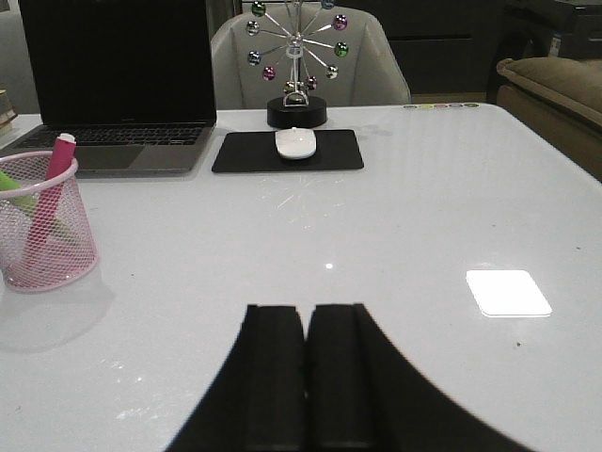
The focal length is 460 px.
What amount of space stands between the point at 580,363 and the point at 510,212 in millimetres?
216

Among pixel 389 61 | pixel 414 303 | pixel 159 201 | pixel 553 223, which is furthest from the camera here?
pixel 389 61

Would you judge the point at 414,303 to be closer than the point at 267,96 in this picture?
Yes

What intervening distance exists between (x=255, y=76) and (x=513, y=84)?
3.169ft

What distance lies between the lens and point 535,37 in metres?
1.77

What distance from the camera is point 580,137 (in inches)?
46.58

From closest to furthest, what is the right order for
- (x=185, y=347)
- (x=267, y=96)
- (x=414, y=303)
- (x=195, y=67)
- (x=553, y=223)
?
(x=185, y=347) → (x=414, y=303) → (x=553, y=223) → (x=195, y=67) → (x=267, y=96)

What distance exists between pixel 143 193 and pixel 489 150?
1.577 ft

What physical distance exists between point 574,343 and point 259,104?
82.7 centimetres

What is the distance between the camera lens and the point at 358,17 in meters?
0.99

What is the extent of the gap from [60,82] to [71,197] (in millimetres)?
472

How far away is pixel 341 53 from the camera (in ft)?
2.51

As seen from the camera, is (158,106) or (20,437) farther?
(158,106)

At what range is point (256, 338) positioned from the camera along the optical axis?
100mm

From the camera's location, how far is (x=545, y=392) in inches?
11.99

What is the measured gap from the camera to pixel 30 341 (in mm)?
358

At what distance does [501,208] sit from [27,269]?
1.565 feet

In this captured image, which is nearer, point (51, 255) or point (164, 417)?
point (164, 417)

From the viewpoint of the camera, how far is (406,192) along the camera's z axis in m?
0.56

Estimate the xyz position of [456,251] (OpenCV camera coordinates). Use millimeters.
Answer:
(152, 35, 446)

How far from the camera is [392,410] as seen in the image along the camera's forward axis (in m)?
0.07

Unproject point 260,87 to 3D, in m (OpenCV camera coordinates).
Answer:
(-0.084, -0.282, 1.024)

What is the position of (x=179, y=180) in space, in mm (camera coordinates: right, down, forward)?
(-156, -46, 608)
